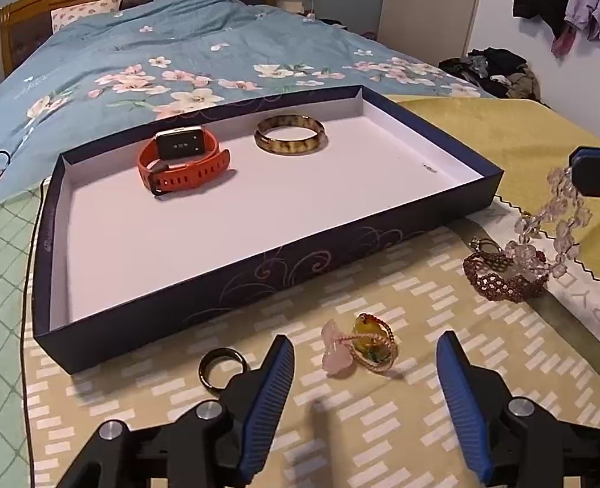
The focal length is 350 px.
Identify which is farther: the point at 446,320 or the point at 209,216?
the point at 209,216

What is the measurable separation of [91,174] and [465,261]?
0.291 meters

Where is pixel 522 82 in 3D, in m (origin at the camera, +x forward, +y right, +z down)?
(1.297, 1.016, -0.791)

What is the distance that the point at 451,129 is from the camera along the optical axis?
0.340m

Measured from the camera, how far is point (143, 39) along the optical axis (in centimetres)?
108.2

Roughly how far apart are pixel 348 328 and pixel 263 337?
0.132 ft

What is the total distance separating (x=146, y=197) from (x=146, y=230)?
0.123ft

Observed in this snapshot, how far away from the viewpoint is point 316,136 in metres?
0.281

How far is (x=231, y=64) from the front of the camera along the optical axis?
82.0 centimetres

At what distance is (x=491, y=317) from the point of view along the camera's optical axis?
0.164 meters

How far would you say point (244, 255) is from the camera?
19.7cm

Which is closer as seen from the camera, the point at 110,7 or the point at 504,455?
the point at 504,455

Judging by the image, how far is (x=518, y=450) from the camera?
0.056m

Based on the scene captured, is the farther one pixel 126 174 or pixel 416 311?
pixel 126 174

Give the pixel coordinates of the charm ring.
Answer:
[369,342]

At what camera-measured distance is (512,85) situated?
1.302 metres

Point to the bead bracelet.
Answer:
[555,226]

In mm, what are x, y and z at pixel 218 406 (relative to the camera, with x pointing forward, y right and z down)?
(78, -21, 39)

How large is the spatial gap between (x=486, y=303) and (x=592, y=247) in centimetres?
13.0
